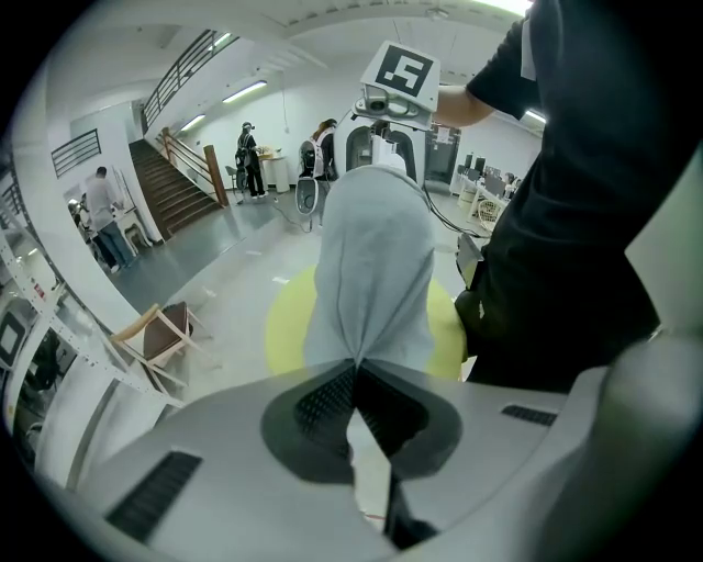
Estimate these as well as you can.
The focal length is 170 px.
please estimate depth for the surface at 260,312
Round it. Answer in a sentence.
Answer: The image puts the surface at 260,312 at a depth of 1.3m.
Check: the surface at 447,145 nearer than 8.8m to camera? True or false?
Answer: True.
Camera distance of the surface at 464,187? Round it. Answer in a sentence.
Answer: The estimated depth of the surface at 464,187 from the camera is 3.4m.
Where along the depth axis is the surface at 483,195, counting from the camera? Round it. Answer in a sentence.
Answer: In this image, the depth of the surface at 483,195 is roughly 2.8m.
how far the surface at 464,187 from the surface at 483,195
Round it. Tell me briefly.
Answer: The surface at 464,187 and the surface at 483,195 are 0.8m apart.
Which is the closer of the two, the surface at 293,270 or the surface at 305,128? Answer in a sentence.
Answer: Depth-wise, of the surface at 293,270 and the surface at 305,128, the nearer is the surface at 293,270.
